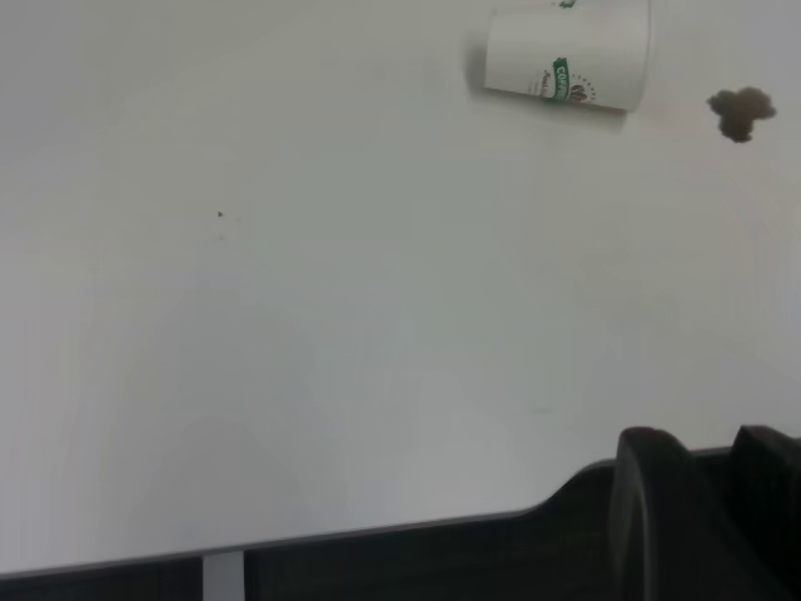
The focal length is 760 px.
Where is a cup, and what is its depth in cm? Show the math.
Position in the image: (565, 56)
Opposite edges: (485, 46), (649, 57)
Size in the image = √((649 − 485)² + (57 − 46)²) = 164 px
Actual size ≈ 12.2 cm
Distance = focal length × actual size / size in the image = 760 × 12.2 / 164 = 56.5 cm
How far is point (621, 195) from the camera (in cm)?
59.2
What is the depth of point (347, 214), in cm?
56.6
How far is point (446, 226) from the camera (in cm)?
56.8
